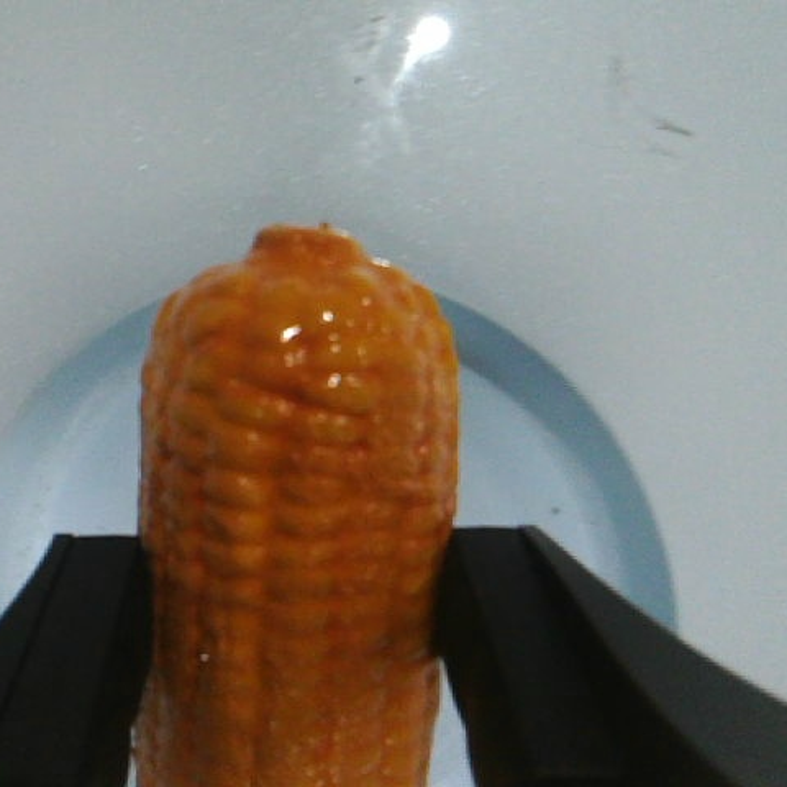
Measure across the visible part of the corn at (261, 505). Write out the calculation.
Real size ≈ 4.3 cm
Edges: (141, 504), (453, 509)
Size in the image = √((453 - 141)² + (509 - 504)²) = 312 px
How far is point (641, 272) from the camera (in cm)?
23.0
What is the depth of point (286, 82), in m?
0.24
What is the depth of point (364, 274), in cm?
10.7
